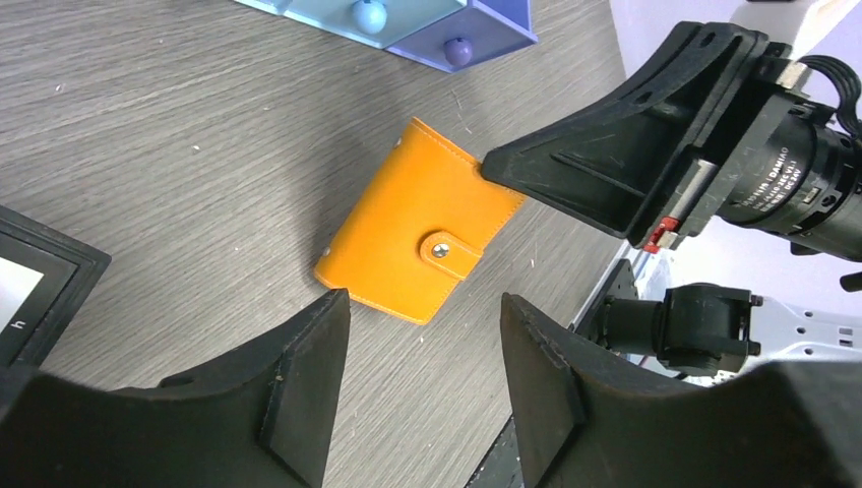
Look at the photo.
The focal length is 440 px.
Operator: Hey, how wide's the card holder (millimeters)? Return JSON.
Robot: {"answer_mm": 74}
